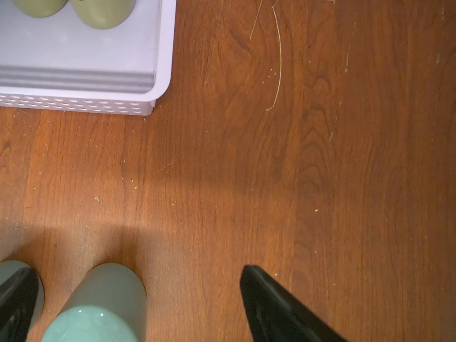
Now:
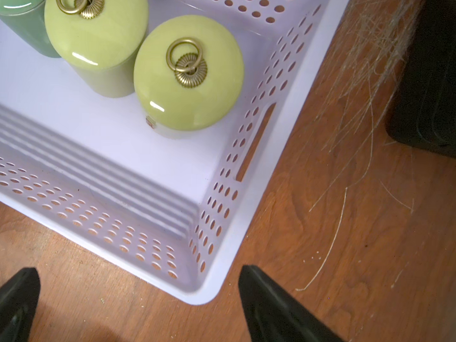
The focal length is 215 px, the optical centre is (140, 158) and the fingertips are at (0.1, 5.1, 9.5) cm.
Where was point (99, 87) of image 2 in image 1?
[31, 7]
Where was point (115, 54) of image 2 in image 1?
out of view
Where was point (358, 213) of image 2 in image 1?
[291, 22]
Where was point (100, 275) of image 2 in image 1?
[86, 175]
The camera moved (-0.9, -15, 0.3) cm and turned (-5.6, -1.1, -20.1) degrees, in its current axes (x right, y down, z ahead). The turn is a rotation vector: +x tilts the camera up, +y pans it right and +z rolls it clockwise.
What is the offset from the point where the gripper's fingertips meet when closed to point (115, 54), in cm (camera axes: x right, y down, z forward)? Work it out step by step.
In image 1: out of view, so can't triangulate
Estimated depth ≈ 15.8 cm
Right of the camera ≈ -1.8 cm
Down from the camera ≈ -7.1 cm
Offset = (right, down, depth) - fingertips = (-1.8, -7.1, 15.8) - (0.1, 5.1, 9.5) = (-1.9, -12.2, 6.3) cm
Is that point where the fingertips would close? no
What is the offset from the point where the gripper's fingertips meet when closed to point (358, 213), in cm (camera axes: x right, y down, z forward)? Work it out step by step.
In image 1: (291, 22)
Lens distortion: small, but non-square pixels can throw off triangulation
Estimated depth ≈ 22.2 cm
Right of the camera ≈ 22.6 cm
Down from the camera ≈ 5.3 cm
Offset = (right, down, depth) - fingertips = (22.6, 5.3, 22.2) - (0.1, 5.1, 9.5) = (22.5, 0.2, 12.7) cm
Is that point where the fingertips would close? no
